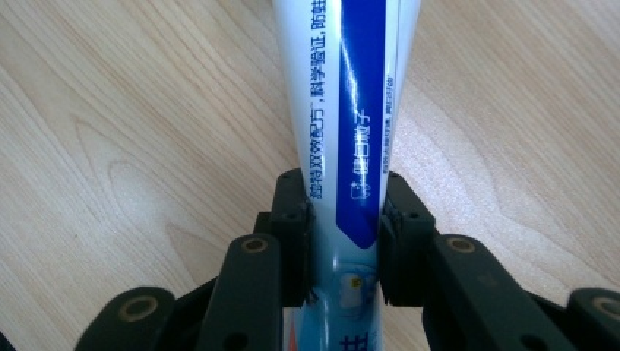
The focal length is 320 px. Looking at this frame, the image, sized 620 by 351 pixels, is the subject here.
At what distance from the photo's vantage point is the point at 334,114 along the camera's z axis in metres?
0.073

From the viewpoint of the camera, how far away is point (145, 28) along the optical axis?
0.159 meters

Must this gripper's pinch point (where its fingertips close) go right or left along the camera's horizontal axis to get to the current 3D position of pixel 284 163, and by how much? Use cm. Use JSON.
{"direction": "left", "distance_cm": 2.1}

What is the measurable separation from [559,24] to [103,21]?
22.2 centimetres

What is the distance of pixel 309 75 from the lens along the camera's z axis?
0.241 feet

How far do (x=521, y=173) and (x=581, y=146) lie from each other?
3.0cm

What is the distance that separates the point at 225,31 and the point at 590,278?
208 mm

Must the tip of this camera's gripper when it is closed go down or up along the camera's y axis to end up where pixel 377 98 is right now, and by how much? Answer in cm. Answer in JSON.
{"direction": "up", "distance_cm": 2.4}

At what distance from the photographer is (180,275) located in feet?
0.513

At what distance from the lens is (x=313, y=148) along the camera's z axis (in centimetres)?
7.6

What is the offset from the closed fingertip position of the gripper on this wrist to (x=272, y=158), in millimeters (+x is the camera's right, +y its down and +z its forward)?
(-27, -15, 42)

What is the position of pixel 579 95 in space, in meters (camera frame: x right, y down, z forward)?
(0.126, -0.037, 0.147)

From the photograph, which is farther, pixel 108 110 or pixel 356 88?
pixel 108 110

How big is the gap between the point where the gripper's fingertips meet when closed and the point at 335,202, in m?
0.036

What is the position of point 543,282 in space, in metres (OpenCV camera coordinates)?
(0.109, 0.050, 0.147)

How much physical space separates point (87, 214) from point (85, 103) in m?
0.056

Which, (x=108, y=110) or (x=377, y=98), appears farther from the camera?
(x=108, y=110)

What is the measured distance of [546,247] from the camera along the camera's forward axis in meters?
0.147

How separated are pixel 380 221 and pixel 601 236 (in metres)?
0.135

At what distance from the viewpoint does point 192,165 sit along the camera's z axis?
0.157 m

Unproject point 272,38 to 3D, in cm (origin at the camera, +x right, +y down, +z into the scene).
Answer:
(-1.8, -6.7, 15.5)

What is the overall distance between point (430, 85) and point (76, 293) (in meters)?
0.203

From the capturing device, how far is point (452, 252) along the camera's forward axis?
0.222 ft

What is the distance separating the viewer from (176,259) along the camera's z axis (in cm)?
15.7

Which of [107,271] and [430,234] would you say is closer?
[430,234]
